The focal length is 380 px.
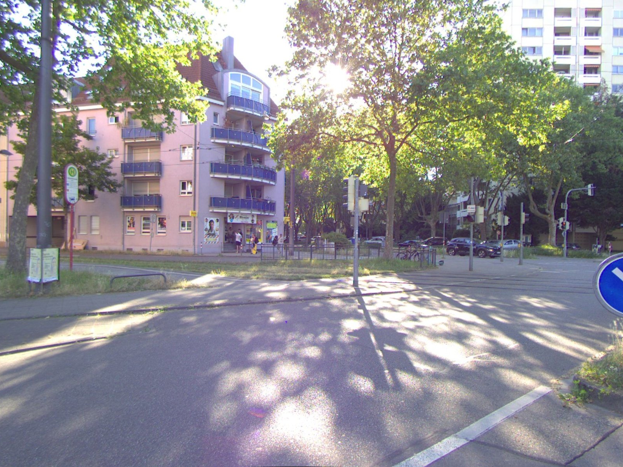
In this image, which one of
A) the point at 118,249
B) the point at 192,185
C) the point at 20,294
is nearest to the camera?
the point at 20,294

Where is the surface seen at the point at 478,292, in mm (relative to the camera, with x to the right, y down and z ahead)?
(4791, 1621, 11182)

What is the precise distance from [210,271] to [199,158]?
1800 centimetres

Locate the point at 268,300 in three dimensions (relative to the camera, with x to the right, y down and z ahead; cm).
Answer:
(-105, 157, 934)

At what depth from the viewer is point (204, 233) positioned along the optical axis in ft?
101

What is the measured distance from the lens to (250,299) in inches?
360

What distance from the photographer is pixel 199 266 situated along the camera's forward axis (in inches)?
681

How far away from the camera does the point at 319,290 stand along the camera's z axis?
414 inches

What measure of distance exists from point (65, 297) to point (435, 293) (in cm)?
950

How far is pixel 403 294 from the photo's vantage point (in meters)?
10.7

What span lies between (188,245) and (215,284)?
19505 mm

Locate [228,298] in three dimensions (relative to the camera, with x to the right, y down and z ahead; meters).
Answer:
(-2.00, 1.49, 9.08)

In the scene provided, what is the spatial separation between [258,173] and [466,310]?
2729 centimetres

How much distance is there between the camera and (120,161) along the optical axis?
1231 inches

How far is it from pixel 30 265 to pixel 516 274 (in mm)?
17384

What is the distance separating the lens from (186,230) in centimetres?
3048

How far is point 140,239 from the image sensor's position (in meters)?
31.5

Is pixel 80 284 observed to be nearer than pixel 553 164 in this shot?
Yes

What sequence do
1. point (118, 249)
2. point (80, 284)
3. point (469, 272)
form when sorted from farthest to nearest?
point (118, 249), point (469, 272), point (80, 284)

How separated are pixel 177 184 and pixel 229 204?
4.46 meters

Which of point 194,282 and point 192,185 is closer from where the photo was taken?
point 194,282

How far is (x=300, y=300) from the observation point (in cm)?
929

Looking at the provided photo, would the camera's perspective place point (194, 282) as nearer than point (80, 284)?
No
